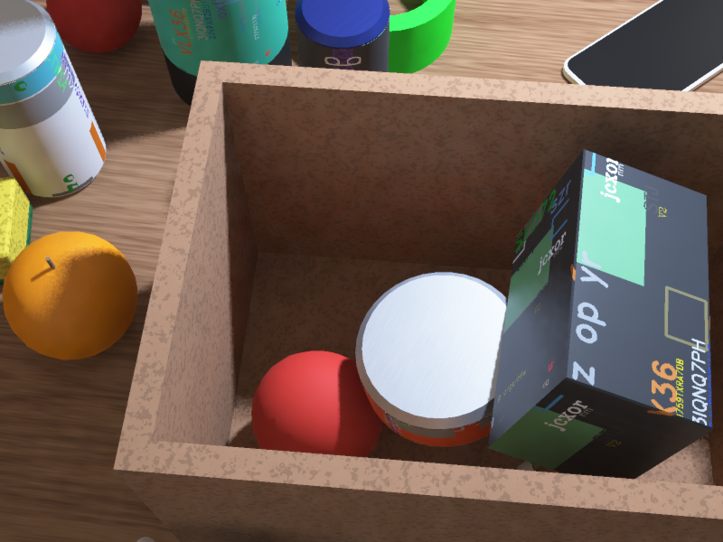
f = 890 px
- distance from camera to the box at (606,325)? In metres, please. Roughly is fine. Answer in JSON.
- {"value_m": 0.36}
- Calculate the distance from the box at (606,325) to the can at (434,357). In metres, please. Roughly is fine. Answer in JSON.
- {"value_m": 0.10}
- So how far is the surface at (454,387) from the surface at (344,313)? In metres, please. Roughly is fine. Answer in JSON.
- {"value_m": 0.14}
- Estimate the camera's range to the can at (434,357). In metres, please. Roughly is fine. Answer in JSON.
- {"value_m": 0.44}
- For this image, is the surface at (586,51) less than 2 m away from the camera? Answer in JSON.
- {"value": true}
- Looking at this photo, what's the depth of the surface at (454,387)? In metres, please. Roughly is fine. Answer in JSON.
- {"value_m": 0.43}
